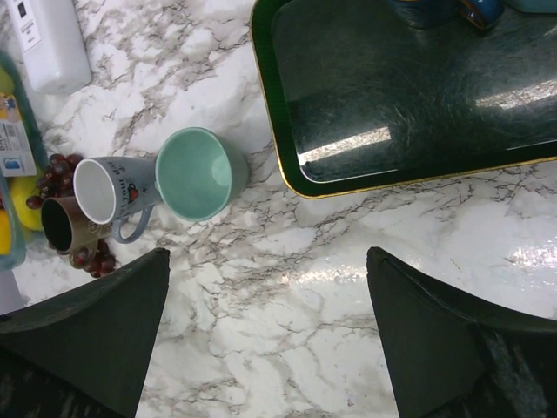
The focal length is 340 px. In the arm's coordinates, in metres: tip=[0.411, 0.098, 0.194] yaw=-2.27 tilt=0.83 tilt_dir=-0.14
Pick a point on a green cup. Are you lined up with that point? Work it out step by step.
Green cup: at (202, 171)
Where the gripper would land if lowered straight down: (374, 198)
Error right in the image ≈ -0.182 m
Error up in the image ≈ 0.019 m
Image right, in the arm's axes = (cos(yaw), sin(yaw)) = (cos(-2.27), sin(-2.27)) = (-0.644, -0.765)
Image up, in the arm's axes = (-sin(yaw), cos(yaw)) = (0.765, -0.644)
Move = error right × image right + error up × image up = -0.182 × (-0.644, -0.765) + 0.019 × (0.765, -0.644) = (0.132, 0.127) m
Goal = tip + move = (0.411, 0.098) + (0.132, 0.127) = (0.543, 0.225) m
Length of the move = √(0.132² + 0.127²) = 0.183 m
Lined up (within 0.02 m)? 0.183 ≥ 0.02, so no
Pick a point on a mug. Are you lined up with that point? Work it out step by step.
Mug: at (113, 186)
Where the gripper would land if lowered straight down: (374, 198)
Error right in the image ≈ -0.233 m
Error up in the image ≈ 0.008 m
Image right, in the arm's axes = (cos(yaw), sin(yaw)) = (cos(-2.27), sin(-2.27)) = (-0.644, -0.765)
Image up, in the arm's axes = (-sin(yaw), cos(yaw)) = (0.765, -0.644)
Move = error right × image right + error up × image up = -0.233 × (-0.644, -0.765) + 0.008 × (0.765, -0.644) = (0.156, 0.173) m
Goal = tip + move = (0.411, 0.098) + (0.156, 0.173) = (0.567, 0.271) m
Length of the move = √(0.156² + 0.173²) = 0.233 m
Lined up (within 0.02 m)? 0.233 ≥ 0.02, so no
